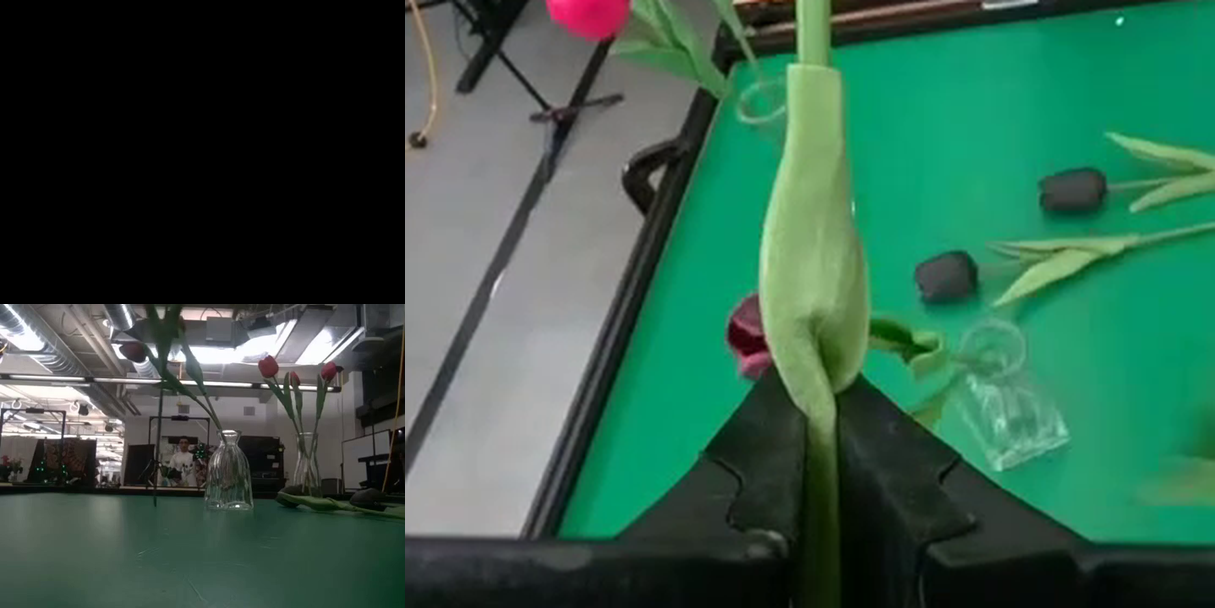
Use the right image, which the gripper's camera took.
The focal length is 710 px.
### Between the spot at pixel (1196, 425) and the held tulip seen at (808, 294), what's the distance (inches)? Just the number.
17.1

### How long would a straight line from the spot at pixel (623, 67) to the spot at pixel (1081, 142) be (inches)? Just the number.
83.0

### Could you estimate how far the held tulip seen at (808, 294) is from the camera (inches)? Just the number.
3.5

### Is the spot at pixel (1081, 142) more distant from the camera than 35 in? Return a boolean.
False

